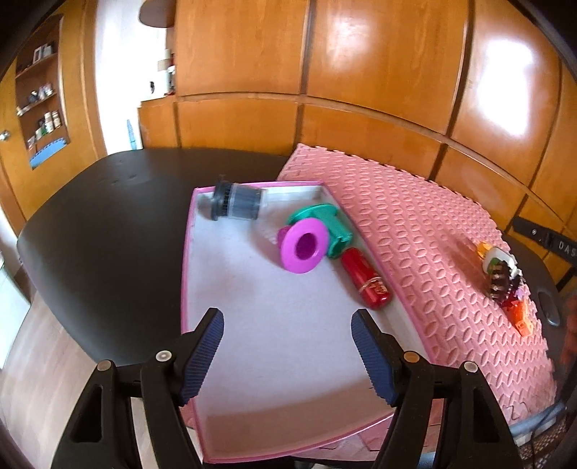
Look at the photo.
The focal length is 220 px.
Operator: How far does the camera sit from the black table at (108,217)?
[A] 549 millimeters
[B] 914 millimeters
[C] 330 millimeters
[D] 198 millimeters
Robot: [C] 330 millimeters
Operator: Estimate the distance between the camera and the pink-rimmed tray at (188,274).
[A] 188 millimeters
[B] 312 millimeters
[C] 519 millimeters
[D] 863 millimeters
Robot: [A] 188 millimeters
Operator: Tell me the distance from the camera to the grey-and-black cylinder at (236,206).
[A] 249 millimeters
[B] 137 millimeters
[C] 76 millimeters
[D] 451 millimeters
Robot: [A] 249 millimeters
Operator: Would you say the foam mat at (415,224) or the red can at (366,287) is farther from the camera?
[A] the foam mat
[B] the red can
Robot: [A] the foam mat
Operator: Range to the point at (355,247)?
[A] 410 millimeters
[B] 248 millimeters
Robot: [B] 248 millimeters
